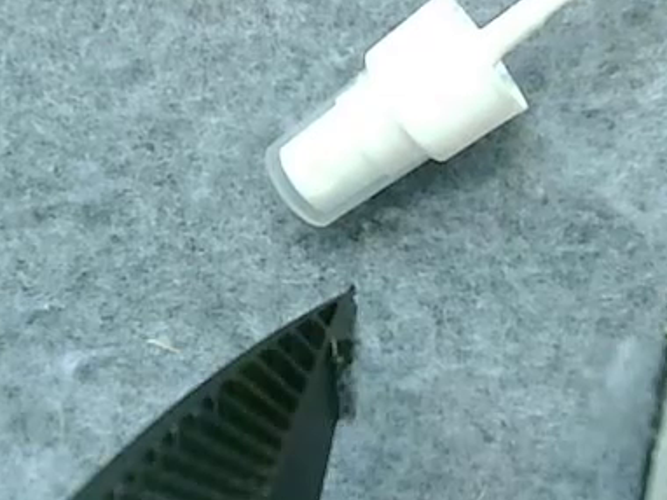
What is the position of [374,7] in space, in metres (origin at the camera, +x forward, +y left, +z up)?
(0.136, -0.007, 0.042)

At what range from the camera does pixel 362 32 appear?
5.38 inches

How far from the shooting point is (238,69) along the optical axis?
0.142 m

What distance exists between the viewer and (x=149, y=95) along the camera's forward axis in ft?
0.480

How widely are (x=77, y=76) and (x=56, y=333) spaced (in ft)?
0.163

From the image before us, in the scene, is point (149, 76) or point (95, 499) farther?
point (149, 76)

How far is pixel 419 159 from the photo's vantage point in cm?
12.7

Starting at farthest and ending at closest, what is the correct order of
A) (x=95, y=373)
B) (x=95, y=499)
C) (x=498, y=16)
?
(x=95, y=373) → (x=498, y=16) → (x=95, y=499)

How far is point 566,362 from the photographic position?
141mm

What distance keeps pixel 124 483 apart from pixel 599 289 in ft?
0.282

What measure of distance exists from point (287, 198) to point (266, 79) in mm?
24

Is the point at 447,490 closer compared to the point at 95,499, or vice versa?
the point at 95,499

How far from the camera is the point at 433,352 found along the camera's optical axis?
145 mm

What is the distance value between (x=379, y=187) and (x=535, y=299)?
3.5 centimetres

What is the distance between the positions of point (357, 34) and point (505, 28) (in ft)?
0.097

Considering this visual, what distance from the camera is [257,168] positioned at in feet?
0.475

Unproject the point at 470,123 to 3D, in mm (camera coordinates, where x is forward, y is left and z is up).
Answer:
(118, -21, 19)

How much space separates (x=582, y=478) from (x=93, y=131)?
0.110 metres

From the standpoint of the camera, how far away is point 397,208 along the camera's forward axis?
5.57 inches

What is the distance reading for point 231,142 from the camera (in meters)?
0.145

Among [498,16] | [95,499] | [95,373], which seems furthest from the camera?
[95,373]

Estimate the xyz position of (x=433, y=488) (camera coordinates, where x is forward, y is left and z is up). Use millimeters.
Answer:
(150, -19, -45)

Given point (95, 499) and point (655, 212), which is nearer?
point (95, 499)
